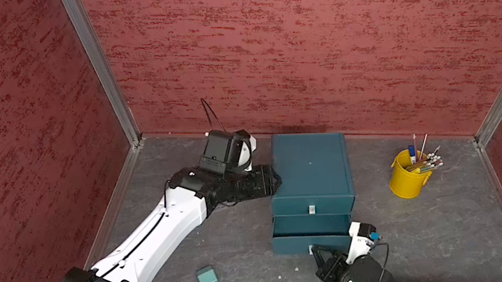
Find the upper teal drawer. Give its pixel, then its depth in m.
(291, 205), 0.828 m
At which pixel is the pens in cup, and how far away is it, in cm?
(426, 161), 94.9 cm
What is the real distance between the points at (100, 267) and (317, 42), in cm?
78.0
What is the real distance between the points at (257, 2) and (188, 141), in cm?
51.6
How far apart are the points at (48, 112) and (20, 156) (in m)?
0.131
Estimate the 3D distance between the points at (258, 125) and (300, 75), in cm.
25.1
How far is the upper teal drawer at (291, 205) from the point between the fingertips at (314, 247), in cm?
10.7
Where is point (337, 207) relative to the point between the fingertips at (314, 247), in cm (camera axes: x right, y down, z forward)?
5.4, -8.9, 1.2
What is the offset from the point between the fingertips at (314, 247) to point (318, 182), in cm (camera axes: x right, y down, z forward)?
1.1, -14.7, 0.8
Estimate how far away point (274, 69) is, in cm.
106.2
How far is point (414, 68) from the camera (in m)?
1.064
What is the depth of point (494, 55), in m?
1.033
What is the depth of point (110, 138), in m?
1.135
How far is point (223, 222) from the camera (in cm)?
102.1
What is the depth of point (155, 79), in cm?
109.7
